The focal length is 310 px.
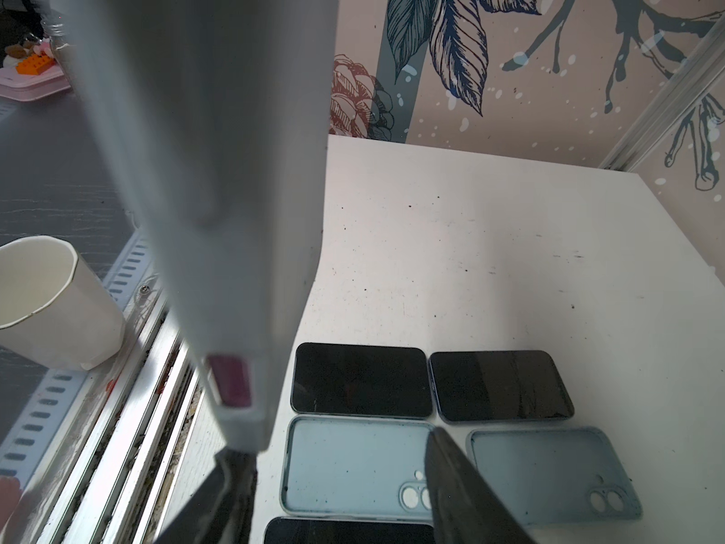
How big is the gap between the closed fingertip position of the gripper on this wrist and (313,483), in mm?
227

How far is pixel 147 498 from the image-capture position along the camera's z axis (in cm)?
25.9

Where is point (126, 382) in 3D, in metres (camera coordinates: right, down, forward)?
(-0.242, 0.106, 0.300)

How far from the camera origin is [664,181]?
23.96 inches

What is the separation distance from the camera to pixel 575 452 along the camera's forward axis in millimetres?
327

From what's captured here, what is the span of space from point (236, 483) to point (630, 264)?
2.006 ft

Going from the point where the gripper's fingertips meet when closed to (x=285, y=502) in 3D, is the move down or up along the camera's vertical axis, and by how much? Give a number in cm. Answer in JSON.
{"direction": "down", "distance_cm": 13.9}

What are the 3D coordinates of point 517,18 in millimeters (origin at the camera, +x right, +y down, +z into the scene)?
(255, -393, 517)

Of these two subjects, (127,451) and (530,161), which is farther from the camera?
(530,161)

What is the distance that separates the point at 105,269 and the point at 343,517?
38.0 centimetres

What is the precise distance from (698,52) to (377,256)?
2.090 feet

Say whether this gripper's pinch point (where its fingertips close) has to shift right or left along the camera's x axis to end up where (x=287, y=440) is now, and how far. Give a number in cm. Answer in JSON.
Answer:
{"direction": "left", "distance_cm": 6.5}

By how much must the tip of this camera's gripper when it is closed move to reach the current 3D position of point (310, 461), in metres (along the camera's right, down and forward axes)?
(-0.043, 0.117, 0.191)

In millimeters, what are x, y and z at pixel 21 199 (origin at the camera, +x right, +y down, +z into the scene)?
(-486, -97, 404)

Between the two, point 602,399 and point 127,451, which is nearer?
point 127,451

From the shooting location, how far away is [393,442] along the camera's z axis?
30.5 centimetres

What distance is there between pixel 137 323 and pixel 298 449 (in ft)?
0.737

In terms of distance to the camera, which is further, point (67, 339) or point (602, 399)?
point (602, 399)

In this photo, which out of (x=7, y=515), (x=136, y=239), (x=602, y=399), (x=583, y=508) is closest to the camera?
(x=7, y=515)

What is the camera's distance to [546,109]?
62.5 centimetres

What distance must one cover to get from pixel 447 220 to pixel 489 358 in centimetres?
21.6

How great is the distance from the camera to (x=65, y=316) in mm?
232

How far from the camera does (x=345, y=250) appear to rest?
436mm

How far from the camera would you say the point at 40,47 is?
0.536 meters

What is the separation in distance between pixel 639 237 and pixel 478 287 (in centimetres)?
32.6

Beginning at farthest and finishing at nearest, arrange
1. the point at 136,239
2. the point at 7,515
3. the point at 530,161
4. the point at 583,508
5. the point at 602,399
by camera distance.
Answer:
the point at 530,161
the point at 136,239
the point at 602,399
the point at 583,508
the point at 7,515

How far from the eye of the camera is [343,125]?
2.159ft
